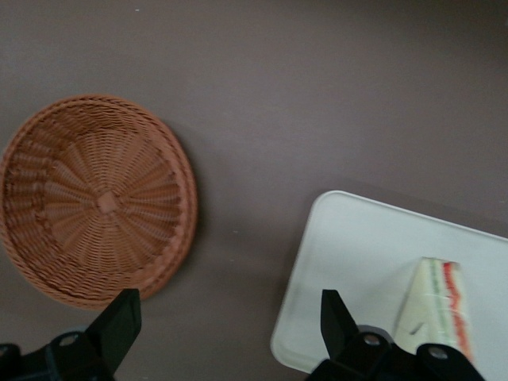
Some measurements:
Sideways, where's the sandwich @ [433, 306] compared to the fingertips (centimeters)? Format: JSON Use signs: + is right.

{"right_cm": 24.2}

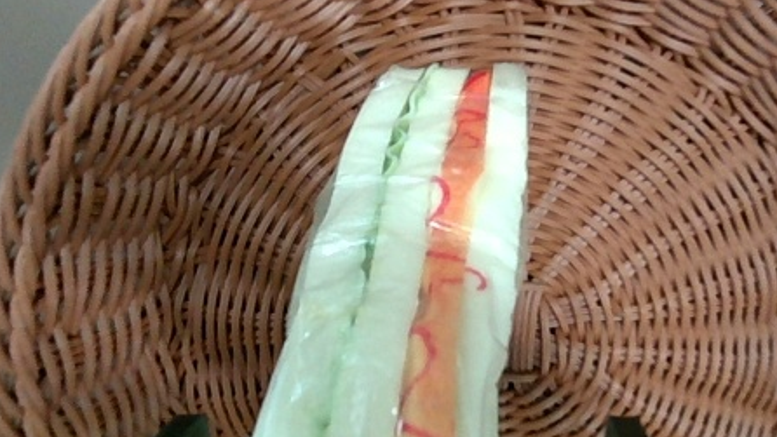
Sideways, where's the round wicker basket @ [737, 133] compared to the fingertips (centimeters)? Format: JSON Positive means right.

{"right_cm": 10.6}

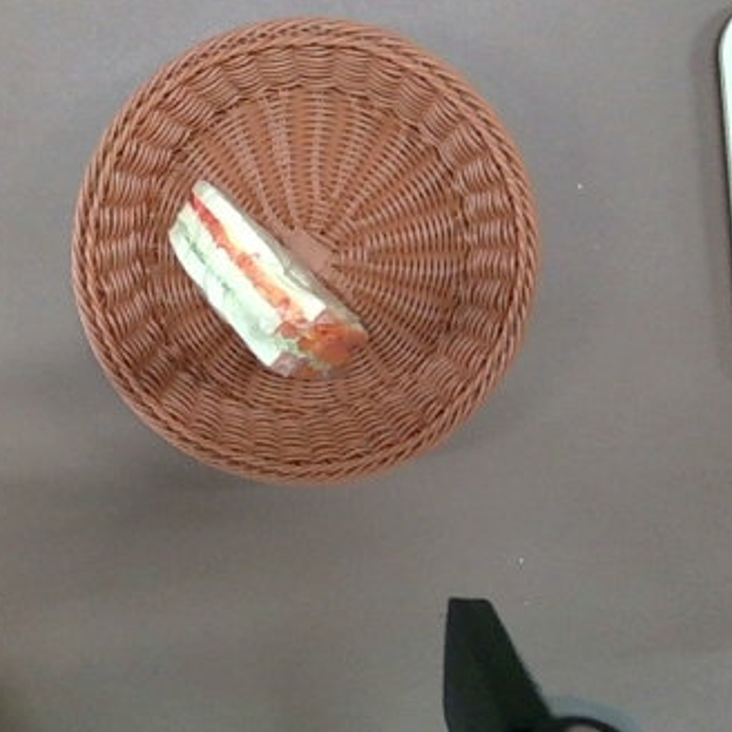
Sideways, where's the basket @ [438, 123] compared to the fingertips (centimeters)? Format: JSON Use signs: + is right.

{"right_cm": 12.6}

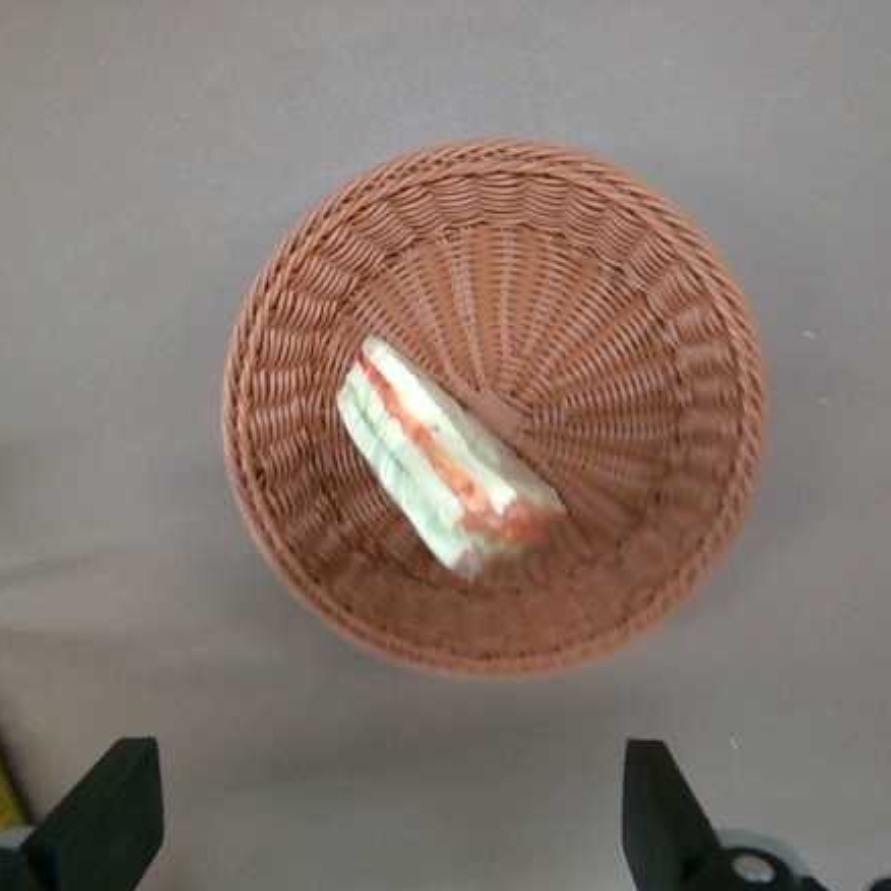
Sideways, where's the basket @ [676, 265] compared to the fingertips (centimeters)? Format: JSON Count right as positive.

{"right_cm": 12.8}

